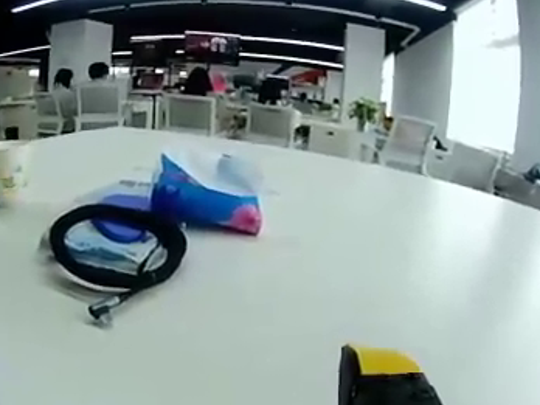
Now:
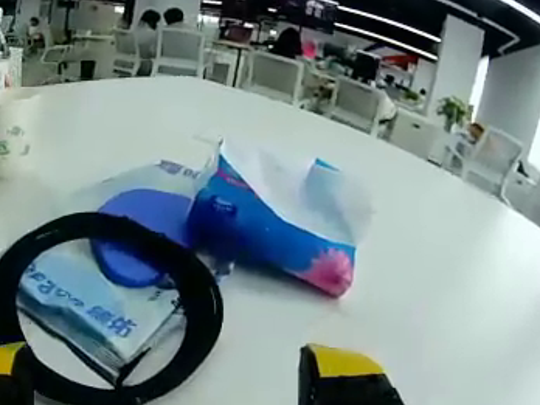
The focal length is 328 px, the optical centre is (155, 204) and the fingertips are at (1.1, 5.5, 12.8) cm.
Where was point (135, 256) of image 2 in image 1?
[124, 225]
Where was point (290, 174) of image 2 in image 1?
[208, 161]
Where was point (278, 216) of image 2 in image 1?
[205, 187]
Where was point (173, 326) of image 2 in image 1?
[158, 253]
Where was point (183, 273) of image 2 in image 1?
[158, 227]
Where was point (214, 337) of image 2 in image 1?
[182, 255]
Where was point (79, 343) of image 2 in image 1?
[109, 265]
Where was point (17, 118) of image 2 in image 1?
[19, 159]
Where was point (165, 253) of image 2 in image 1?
[143, 219]
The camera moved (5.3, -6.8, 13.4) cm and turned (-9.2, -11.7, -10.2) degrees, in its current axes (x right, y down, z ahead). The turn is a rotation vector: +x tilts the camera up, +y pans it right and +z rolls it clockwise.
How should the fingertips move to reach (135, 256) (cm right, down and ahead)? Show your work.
Same point in image 1: (124, 225)
Lens distortion: small
Corrected for the turn = (124, 225) rotated by (9.2, 11.7, 10.2) degrees = (192, 172)
Disparity in y = 172 − 256 = -84 px
Pixels from centre = 172 − 204 = -32 px
Depth = (focal length × move down − pixels from centre × move ahead) ÷ disparity = (328 × (-6.8) − (-32) × 13.4) ÷ (-84) = (-2230.4 − (-428.8)) ÷ (-84) = -1801.6 ÷ (-84) = 21.4 cm
Right of the camera = (x − centre x) × depth ÷ focal length = (135 − 155) × 21.4 ÷ 328 = -1.3 cm
Down from the camera = (y − centre y) × depth ÷ focal length = (256 − 204) × 21.4 ÷ 328 = 3.4 cm
From the fingertips = (right, down, depth) − fingertips = (-1.3, 3.4, 21.4) − (1.1, 5.5, 12.8) = (-2.4, -2.1, 8.6) cm
Between the fingers? no
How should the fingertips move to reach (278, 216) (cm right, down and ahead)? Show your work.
Same point in image 1: (205, 187)
Lens distortion: small
Corrected for the turn = (205, 187) rotated by (9.2, 11.7, 10.2) degrees = (286, 147)
Disparity in y = 147 − 216 = -69 px
Pixels from centre = 147 − 204 = -57 px
Depth = (focal length × move down − pixels from centre × move ahead) ÷ disparity = (328 × (-6.8) − (-57) × 13.4) ÷ (-69) = (-2230.4 − (-763.8)) ÷ (-69) = -1466.6 ÷ (-69) = 21.3 cm
Right of the camera ≈ 8.4 cm
Down from the camera ≈ 0.8 cm
From the fingertips = (right, down, depth) − fingertips = (8.4, 0.8, 21.3) − (1.1, 5.5, 12.8) = (7.3, -4.7, 8.5) cm
Between the fingers? no
